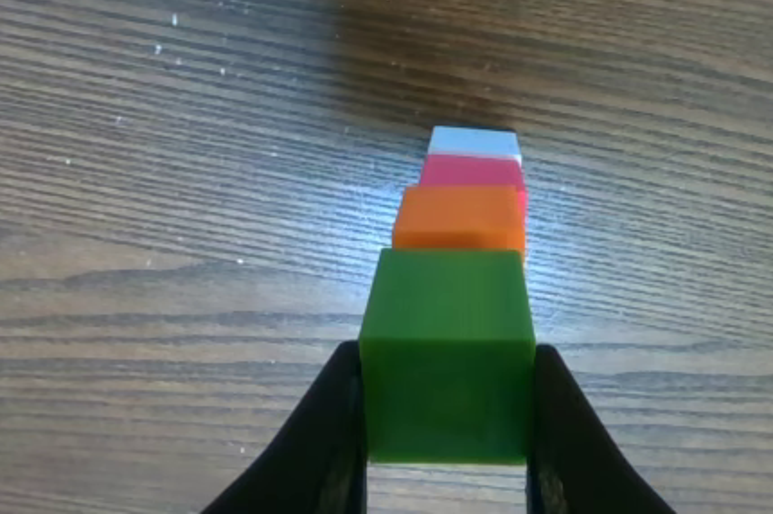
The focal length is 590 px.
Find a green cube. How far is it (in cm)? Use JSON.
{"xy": [446, 326], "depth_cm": 8.8}
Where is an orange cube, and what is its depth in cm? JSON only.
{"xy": [452, 216], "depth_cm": 12.0}
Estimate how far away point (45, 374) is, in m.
0.22
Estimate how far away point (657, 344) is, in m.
0.21
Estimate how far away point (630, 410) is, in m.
0.22
